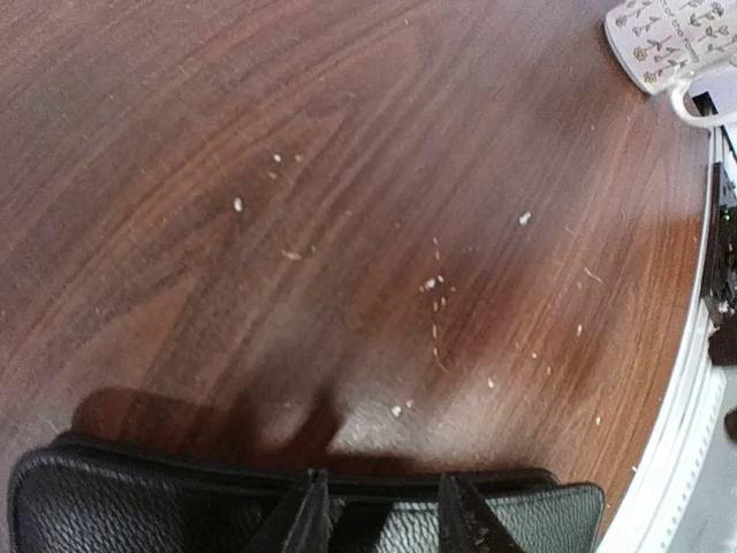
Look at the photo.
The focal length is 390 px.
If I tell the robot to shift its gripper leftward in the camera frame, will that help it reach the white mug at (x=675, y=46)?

no

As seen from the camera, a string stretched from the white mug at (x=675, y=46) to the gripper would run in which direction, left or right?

left

